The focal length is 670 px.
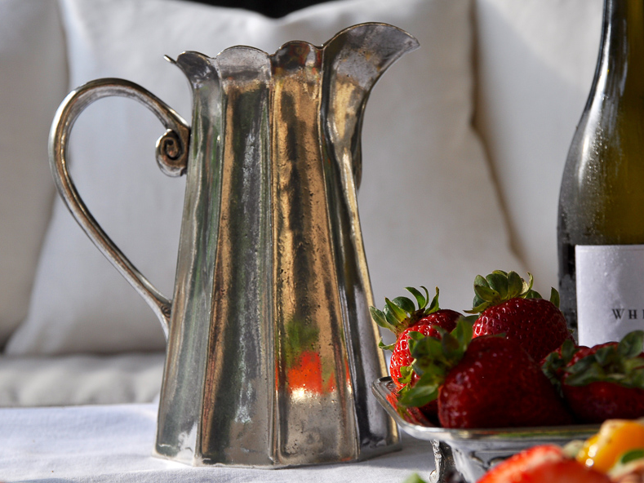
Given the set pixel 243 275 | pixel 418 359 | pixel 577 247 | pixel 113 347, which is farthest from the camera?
pixel 113 347

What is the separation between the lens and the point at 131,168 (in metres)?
0.87

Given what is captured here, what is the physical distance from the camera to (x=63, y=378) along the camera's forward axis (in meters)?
0.67

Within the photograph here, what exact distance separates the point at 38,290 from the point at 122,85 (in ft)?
1.65

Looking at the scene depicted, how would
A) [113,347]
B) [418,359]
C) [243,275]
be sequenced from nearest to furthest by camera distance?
[418,359]
[243,275]
[113,347]

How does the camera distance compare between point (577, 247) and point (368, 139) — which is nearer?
point (577, 247)

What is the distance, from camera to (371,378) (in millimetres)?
408

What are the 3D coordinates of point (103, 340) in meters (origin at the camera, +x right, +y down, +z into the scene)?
(-0.27, 0.12, 0.83)

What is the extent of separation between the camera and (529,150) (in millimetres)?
908

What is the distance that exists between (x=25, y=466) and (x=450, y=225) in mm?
583

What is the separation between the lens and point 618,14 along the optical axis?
597 mm

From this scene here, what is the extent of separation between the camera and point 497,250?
0.85 m

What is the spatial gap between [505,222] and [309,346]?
62cm

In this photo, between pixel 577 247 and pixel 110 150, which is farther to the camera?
pixel 110 150

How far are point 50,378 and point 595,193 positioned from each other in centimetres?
56

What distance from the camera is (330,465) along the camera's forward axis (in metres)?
0.38

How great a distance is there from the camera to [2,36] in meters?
0.88

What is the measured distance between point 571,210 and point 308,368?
364mm

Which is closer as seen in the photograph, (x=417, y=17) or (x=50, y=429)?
(x=50, y=429)

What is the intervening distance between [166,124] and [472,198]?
1.73 feet

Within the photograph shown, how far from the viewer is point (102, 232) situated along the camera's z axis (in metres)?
0.44

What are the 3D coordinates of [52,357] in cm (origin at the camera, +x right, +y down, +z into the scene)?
(-32, 14, 80)

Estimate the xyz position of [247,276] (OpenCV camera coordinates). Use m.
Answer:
(-0.04, 0.02, 0.39)
